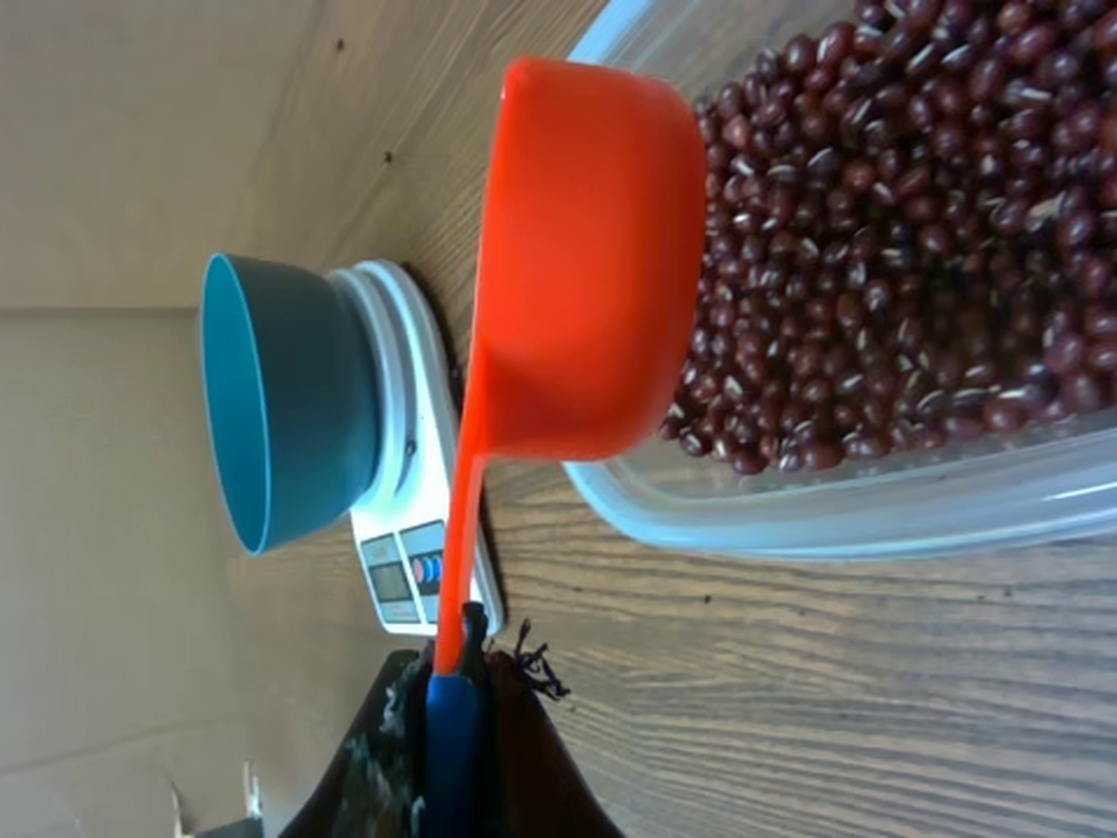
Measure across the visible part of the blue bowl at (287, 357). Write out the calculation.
Actual size ≈ 13.8 cm
Edge pixels: (275, 264), (308, 532)
Size in the image = sqrt((308 - 275)^2 + (532 - 264)^2) = 270 px
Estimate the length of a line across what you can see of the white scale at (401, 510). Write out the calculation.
Actual size ≈ 21.5 cm
Edge pixels: (387, 262), (416, 633)
Size in the image = sqrt((416 - 387)^2 + (633 - 262)^2) = 372 px
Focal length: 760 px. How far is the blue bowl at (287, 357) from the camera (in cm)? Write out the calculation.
Distance from the camera = focal length * actual size / size in the image = 760 * 13.8 / 270 = 38.8 cm
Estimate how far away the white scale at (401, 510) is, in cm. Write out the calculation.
Distance from the camera = focal length * actual size / size in the image = 760 * 21.5 / 372 = 43.9 cm
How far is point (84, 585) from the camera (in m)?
1.058
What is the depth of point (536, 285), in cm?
9.4
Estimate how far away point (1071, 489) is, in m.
0.099
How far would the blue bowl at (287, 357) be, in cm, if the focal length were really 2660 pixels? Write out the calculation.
Distance from the camera = focal length * actual size / size in the image = 2660 * 13.8 / 270 = 136.0 cm
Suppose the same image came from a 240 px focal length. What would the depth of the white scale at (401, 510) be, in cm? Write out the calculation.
Distance from the camera = focal length * actual size / size in the image = 240 * 21.5 / 372 = 13.9 cm
